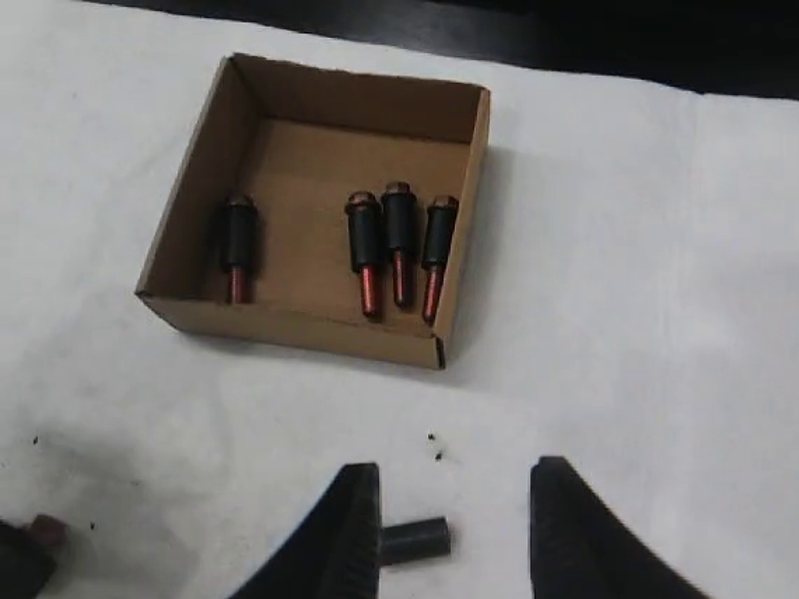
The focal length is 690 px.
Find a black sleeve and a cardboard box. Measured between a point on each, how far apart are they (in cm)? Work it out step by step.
Black sleeve: at (416, 542), depth ≈ 31.4 cm
Cardboard box: at (301, 323), depth ≈ 32.2 cm
Offset across the image ≈ 11.3 cm
Depth offset = 32.2 − 31.4 = 0.8 cm
Distance = √(offset across the image² + depth offset²) = √(11.3² + 0.8²) = 11.3 cm
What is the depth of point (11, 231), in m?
0.394
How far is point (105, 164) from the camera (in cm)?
41.0
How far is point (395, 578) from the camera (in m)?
0.323
